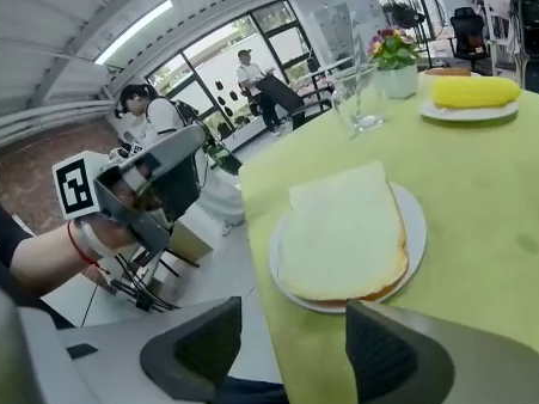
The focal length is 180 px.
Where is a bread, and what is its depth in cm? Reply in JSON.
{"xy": [345, 258], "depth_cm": 15.0}
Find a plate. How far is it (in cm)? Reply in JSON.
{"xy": [412, 215], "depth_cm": 14.0}
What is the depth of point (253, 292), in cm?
118.6
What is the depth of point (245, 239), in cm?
163.2
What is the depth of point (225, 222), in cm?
181.8
